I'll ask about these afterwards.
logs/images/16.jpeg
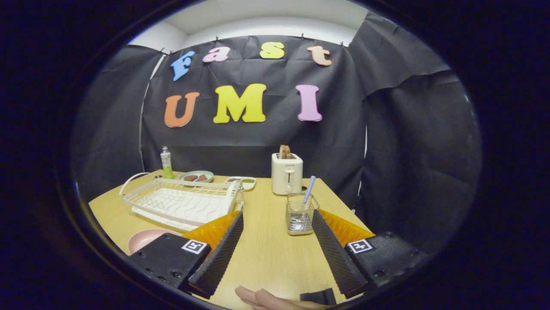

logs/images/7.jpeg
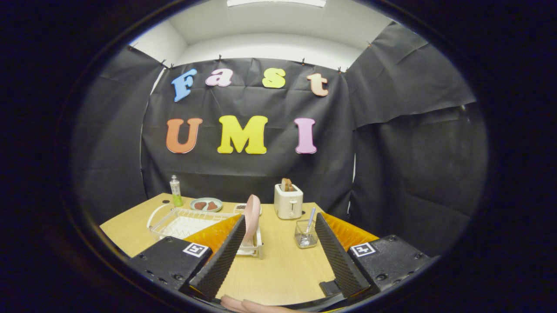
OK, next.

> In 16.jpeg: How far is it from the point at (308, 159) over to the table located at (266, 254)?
28.8 in
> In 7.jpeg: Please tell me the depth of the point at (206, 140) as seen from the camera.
35.0 in
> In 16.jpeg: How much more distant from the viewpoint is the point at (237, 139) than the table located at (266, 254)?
24.2 in
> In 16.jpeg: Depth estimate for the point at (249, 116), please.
32.9 in
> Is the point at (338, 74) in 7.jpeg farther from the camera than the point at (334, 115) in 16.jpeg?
yes
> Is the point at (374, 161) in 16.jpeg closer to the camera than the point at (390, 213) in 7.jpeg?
no
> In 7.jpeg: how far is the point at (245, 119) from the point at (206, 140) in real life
13.2 in
